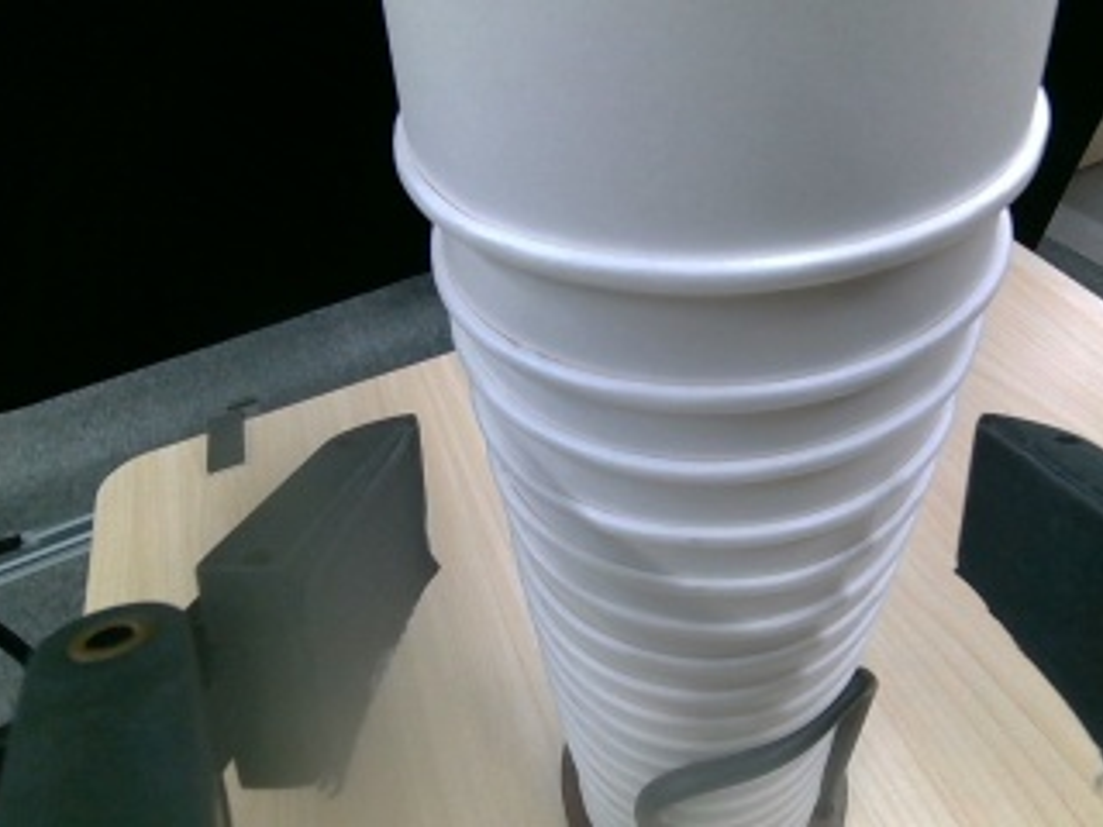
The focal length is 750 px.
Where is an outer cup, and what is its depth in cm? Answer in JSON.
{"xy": [770, 335], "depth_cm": 8.6}
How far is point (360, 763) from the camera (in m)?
0.307
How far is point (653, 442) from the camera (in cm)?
10.0
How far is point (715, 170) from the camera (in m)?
0.074
